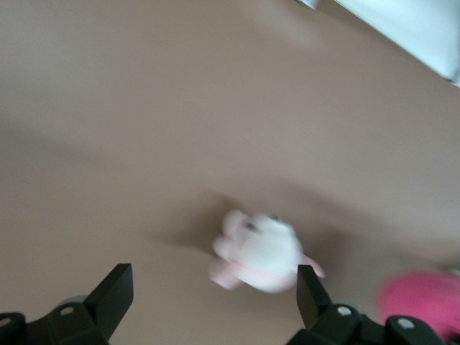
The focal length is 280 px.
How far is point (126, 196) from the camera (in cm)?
48.2
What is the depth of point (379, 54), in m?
0.55
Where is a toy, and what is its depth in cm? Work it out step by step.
Pixel: (259, 251)
Edge pixels: (264, 291), (274, 216)
Span in the image = √((274 - 264)² + (291 - 216)²) = 76 px
Actual span ≈ 11.3 cm
Distance = focal length × actual span / span in the image = 280 × 11.3 / 76 = 41.6 cm
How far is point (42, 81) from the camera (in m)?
0.42
